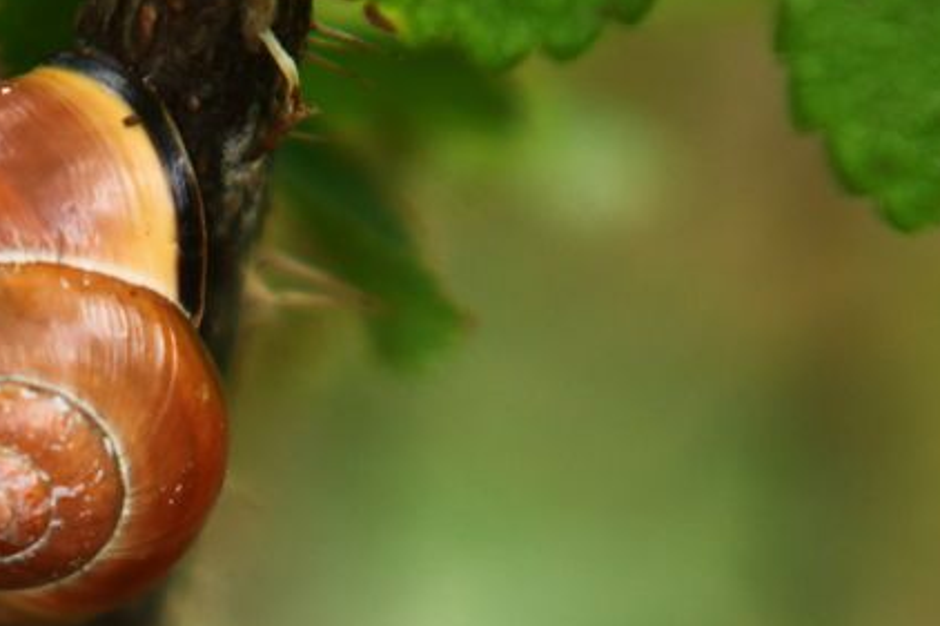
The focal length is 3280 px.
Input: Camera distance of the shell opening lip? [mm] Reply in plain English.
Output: Estimated at 130 mm.
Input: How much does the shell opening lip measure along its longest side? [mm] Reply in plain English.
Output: Roughly 11 mm.
